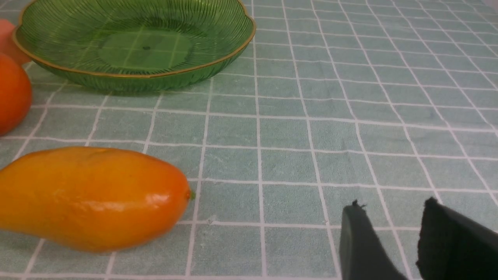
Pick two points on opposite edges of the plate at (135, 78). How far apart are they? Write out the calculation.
Actual size ≈ 21.5 cm
Edge pixels: (17, 46), (247, 46)
Apparent size = 247 − 17 = 230 px
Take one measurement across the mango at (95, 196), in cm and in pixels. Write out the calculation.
Actual size ≈ 6.4 cm
Edge pixels: (92, 251), (98, 147)
Apparent size = √((98 − 92)² + (251 − 147)²) = 104 px
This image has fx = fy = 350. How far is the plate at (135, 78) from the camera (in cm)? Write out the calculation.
Depth = focal length × actual size / apparent size = 350 × 21.5 / 230 = 32.7 cm
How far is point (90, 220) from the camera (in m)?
0.187
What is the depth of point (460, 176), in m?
0.300
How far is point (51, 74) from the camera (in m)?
0.359
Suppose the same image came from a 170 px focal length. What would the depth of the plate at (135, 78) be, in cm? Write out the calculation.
Depth = focal length × actual size / apparent size = 170 × 21.5 / 230 = 15.9 cm
